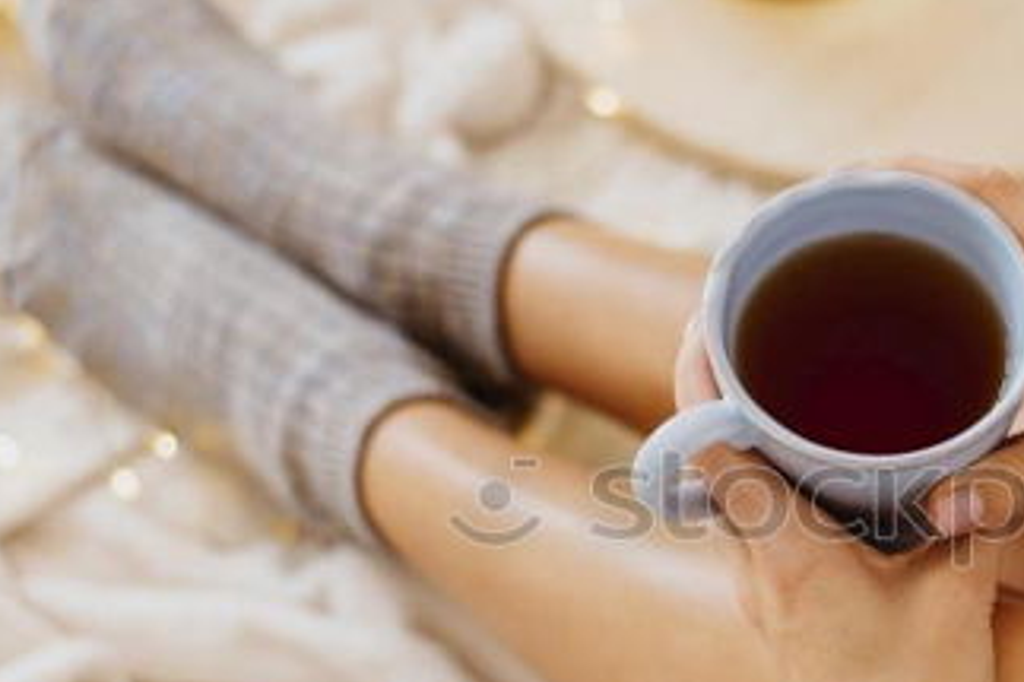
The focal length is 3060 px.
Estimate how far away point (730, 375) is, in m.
0.784
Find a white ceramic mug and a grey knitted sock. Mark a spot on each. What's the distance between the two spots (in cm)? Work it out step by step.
White ceramic mug: at (794, 448), depth ≈ 78.3 cm
Grey knitted sock: at (277, 150), depth ≈ 114.7 cm
Gap across the image ≈ 24.0 cm
Depth gap = 114.7 − 78.3 = 36.4 cm
Distance = √(gap across the image² + depth gap²) = √(24.0² + 36.4²) = 43.6 cm
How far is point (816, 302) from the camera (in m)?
0.819
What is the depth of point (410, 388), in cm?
107.3
